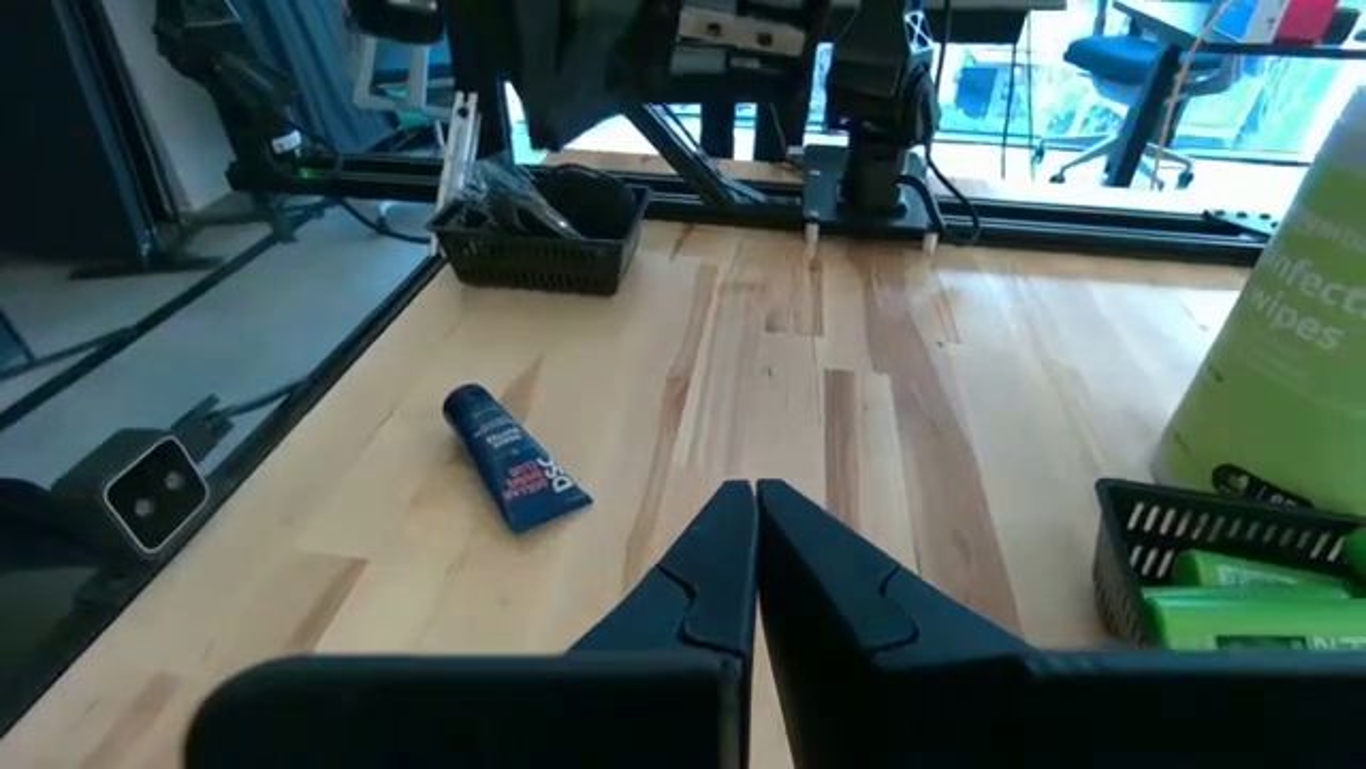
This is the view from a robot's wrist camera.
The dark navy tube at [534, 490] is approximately 3 centimeters in width.
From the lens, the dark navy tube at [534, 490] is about 36 centimeters away.
